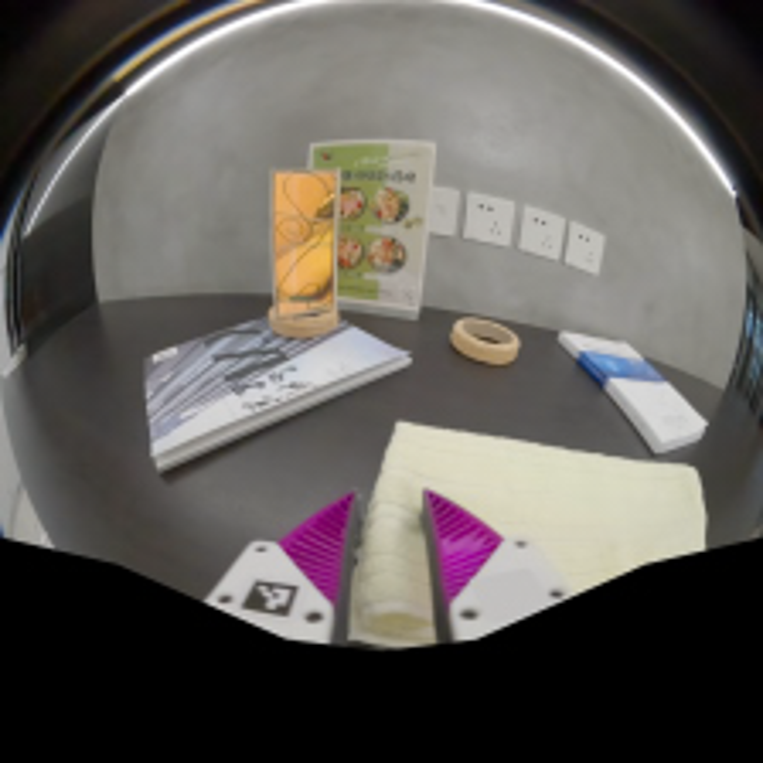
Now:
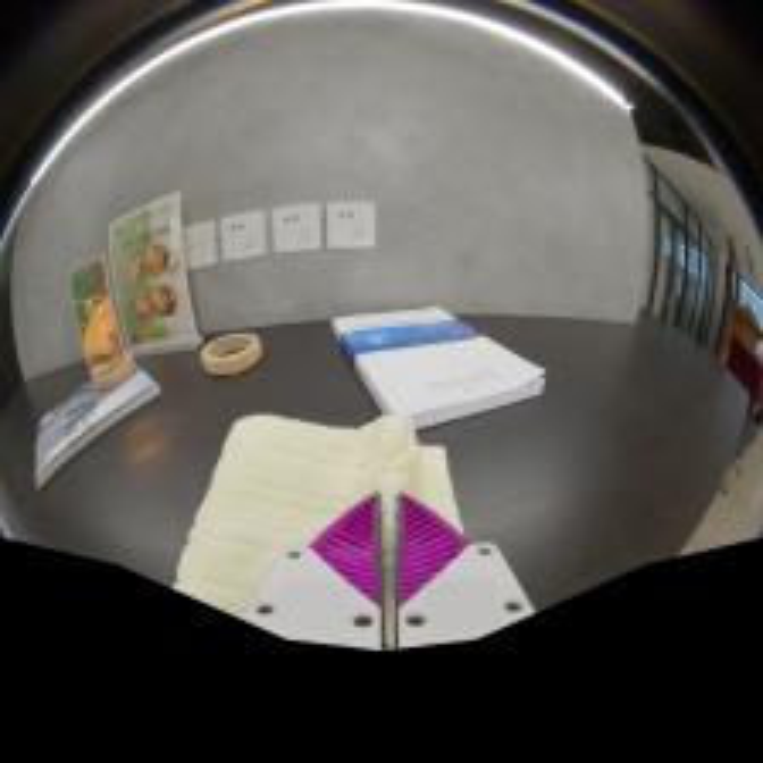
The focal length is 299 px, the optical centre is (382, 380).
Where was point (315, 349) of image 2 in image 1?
[555, 357]
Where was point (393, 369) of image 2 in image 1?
[641, 399]
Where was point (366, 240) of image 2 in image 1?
[593, 266]
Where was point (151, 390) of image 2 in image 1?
[401, 358]
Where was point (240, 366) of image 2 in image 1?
[504, 358]
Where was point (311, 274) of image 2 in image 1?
[544, 280]
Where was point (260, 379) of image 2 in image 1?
[531, 379]
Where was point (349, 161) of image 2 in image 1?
[589, 189]
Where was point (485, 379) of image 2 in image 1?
[683, 421]
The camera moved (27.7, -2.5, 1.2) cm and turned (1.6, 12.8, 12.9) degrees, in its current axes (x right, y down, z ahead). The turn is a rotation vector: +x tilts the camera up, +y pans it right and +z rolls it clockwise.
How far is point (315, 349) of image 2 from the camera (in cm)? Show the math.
In image 1: (555, 357)
Lens distortion: too large to triangulate
Depth by eye ≈ 47.0 cm
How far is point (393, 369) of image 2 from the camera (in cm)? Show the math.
In image 1: (641, 399)
Lens distortion: too large to triangulate
Depth by eye ≈ 36.6 cm
